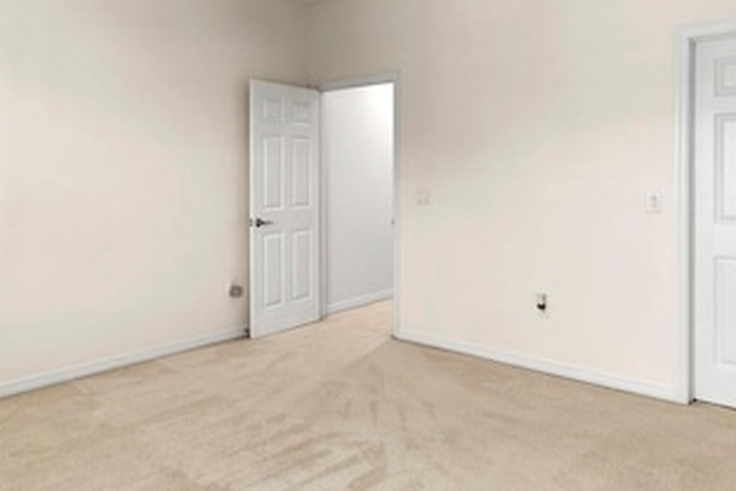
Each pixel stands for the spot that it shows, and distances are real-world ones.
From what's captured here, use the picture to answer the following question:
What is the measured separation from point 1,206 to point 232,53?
2.14 meters

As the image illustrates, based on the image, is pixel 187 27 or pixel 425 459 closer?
pixel 425 459

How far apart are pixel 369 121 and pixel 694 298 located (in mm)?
3473

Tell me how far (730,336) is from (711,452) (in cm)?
84

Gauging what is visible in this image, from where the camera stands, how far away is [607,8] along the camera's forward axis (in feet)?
12.8

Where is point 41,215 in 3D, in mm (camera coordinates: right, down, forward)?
(-2041, -183, 3591)

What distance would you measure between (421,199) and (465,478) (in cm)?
244

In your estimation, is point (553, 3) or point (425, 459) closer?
point (425, 459)

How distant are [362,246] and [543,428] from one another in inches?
125

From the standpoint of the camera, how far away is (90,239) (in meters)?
3.88

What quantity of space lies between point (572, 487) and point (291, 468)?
1.18 m

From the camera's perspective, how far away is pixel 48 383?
3698 millimetres

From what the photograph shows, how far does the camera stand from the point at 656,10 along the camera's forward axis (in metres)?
3.76

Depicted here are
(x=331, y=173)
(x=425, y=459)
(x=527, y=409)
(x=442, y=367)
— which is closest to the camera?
(x=425, y=459)

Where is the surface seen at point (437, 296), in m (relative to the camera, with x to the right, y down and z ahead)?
(0.49, 0.36, 4.86)

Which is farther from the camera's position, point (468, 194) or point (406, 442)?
point (468, 194)

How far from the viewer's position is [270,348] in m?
4.69

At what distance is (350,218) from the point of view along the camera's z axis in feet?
20.1

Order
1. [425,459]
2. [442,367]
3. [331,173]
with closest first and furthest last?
[425,459]
[442,367]
[331,173]

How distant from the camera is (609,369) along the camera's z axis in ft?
13.6

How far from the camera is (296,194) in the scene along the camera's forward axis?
5306mm

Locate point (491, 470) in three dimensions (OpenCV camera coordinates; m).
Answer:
(0.51, 0.96, 2.92)

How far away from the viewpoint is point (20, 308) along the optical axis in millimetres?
3539
